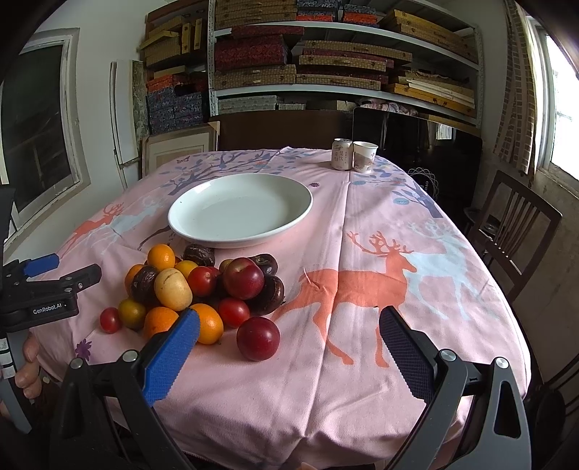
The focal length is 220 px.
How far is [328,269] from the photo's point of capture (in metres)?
0.282

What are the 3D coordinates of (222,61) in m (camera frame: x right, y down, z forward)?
(-0.420, -1.134, 0.959)

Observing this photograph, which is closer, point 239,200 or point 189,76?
point 239,200

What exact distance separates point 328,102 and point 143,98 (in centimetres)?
143.0

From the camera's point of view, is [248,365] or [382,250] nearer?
[248,365]

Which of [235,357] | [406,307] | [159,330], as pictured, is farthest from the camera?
[406,307]

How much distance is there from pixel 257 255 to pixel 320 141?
47.55 inches

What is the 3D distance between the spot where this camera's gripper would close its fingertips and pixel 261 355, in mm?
71

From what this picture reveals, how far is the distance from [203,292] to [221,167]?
0.565 metres

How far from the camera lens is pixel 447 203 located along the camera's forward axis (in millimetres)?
1256

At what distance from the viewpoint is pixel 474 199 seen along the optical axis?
1.173m

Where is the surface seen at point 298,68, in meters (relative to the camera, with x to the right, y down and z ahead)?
(0.041, -1.118, 1.070)

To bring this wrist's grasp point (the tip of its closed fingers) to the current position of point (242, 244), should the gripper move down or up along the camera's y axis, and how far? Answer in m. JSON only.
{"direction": "up", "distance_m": 0.039}

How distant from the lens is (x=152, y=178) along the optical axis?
1.961 ft

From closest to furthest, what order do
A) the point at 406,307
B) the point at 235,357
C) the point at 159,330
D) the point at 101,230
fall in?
the point at 159,330 < the point at 235,357 < the point at 406,307 < the point at 101,230

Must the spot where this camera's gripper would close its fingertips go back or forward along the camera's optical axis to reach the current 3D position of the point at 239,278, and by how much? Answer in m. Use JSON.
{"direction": "forward", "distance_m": 0.072}

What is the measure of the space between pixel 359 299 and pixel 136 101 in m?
1.936

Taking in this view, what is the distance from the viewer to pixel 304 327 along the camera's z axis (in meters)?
0.210

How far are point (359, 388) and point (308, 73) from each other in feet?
4.992

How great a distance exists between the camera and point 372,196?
0.460 m

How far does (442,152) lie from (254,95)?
1296 millimetres

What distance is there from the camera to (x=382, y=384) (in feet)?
0.498

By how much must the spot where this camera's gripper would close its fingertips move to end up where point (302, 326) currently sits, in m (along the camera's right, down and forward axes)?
(0.010, 0.043, 0.082)

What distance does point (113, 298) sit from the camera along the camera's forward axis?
0.225 meters

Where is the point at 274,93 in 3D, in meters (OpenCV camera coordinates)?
(-0.113, -1.031, 1.235)

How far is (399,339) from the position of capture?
0.285ft

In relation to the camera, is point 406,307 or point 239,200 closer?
point 406,307
